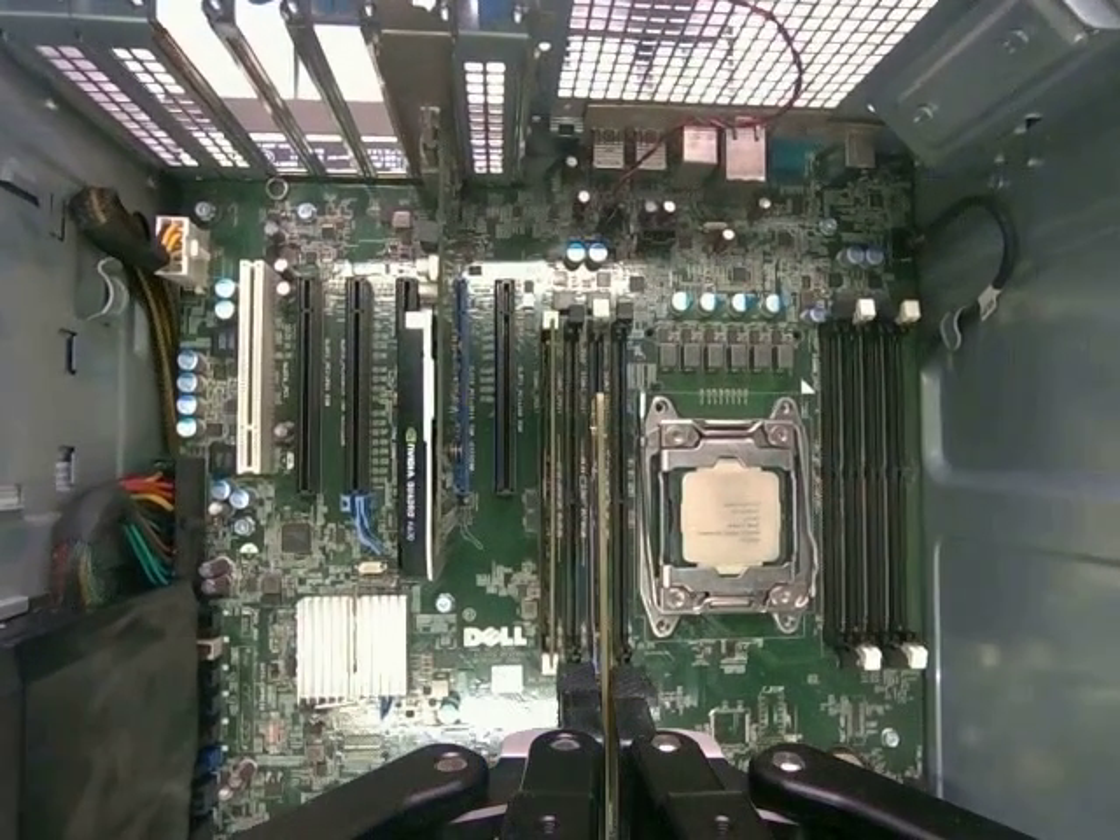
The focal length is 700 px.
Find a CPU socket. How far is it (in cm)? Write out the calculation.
Location: (725, 511)
Endpoints: (723, 420), (729, 613)
Apparent size = sqrt((729 - 723)^2 + (613 - 420)^2) = 193 px
True size: about 8.3 cm
Depth = focal length * true size / apparent size = 700 * 8.3 / 193 = 30.1 cm
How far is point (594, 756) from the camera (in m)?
0.11
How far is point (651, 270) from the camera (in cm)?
30.4
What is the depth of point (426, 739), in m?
0.29
